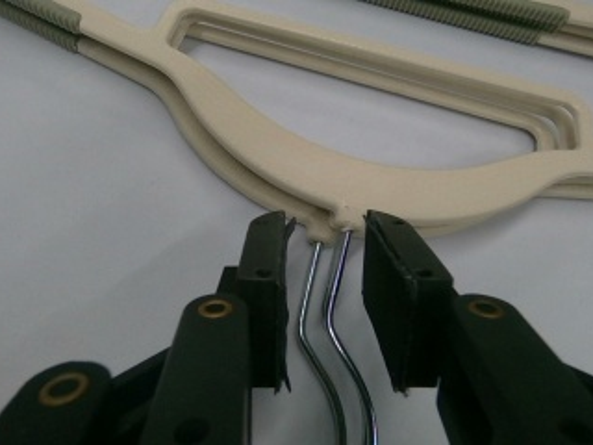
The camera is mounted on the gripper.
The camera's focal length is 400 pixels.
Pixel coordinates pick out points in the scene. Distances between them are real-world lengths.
distance from pixel x=265, y=284 to pixel x=171, y=256 = 51 mm
depth to pixel x=393, y=223 = 91 mm
pixel x=393, y=223 → pixel x=580, y=228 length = 90 mm
depth of pixel x=160, y=88 = 137 mm
distance from camera to pixel x=265, y=284 = 72 mm
